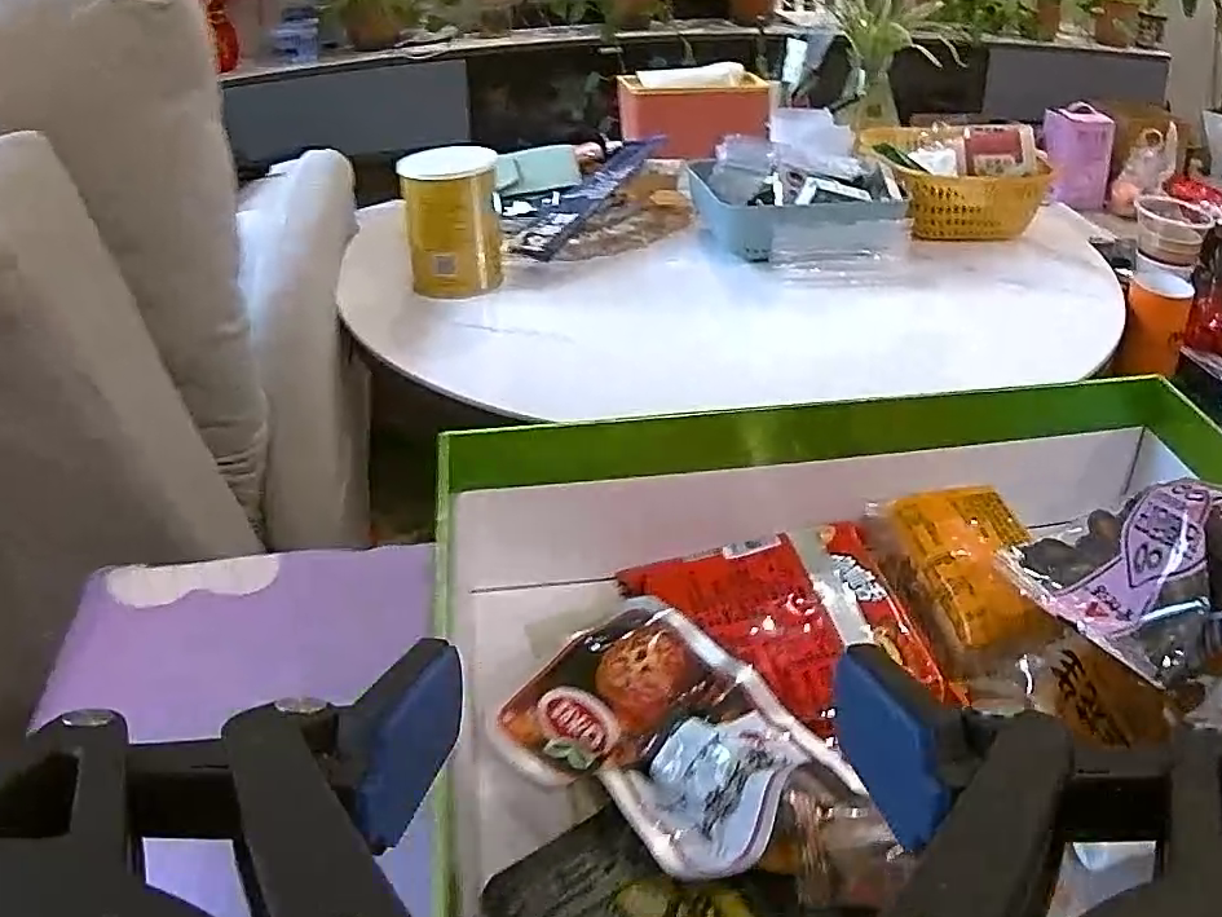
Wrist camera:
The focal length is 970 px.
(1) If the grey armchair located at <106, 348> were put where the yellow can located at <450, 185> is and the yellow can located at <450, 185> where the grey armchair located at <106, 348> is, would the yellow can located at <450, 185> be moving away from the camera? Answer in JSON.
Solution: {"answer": "no"}
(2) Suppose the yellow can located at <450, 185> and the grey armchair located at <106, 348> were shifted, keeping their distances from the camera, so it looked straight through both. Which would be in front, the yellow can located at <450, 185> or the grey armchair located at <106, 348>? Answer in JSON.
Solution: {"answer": "the grey armchair"}
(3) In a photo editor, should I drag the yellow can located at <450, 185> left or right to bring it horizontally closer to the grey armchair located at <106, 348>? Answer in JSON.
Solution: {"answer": "left"}
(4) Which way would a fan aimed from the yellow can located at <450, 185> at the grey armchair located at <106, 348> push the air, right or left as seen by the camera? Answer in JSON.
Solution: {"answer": "left"}
